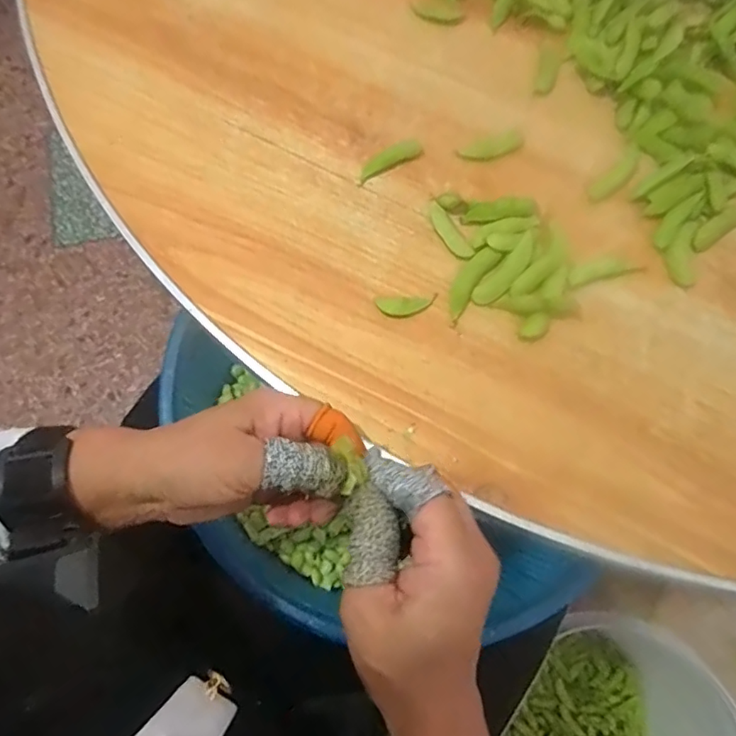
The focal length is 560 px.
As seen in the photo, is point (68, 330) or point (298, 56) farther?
point (68, 330)

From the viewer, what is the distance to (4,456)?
10.37 inches

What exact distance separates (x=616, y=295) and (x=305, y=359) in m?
0.196

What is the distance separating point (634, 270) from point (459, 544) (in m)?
0.223

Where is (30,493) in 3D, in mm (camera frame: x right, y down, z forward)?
(-157, 58, 257)

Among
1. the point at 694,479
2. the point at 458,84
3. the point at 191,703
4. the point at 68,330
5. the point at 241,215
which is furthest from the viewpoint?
the point at 68,330

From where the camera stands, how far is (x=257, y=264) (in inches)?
13.85

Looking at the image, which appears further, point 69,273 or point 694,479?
point 69,273

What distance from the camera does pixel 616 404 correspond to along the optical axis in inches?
12.84

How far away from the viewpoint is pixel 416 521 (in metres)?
0.236

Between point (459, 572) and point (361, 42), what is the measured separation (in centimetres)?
37.4

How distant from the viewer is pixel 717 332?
342 mm

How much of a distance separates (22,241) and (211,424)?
1.220m

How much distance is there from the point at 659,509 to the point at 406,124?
289 millimetres

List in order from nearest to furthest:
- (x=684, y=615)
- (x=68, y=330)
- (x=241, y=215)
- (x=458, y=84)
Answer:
(x=241, y=215), (x=458, y=84), (x=684, y=615), (x=68, y=330)

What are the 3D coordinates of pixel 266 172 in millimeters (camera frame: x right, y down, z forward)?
(-68, -130, 370)

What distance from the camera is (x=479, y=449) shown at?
1.041ft

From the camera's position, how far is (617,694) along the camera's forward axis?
2.669ft

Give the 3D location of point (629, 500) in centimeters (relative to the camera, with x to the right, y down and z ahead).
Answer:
(14.5, 7.3, 30.9)

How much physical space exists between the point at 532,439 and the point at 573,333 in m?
0.071

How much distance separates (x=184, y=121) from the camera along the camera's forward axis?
0.383 m

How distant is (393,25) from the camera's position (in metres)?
0.415
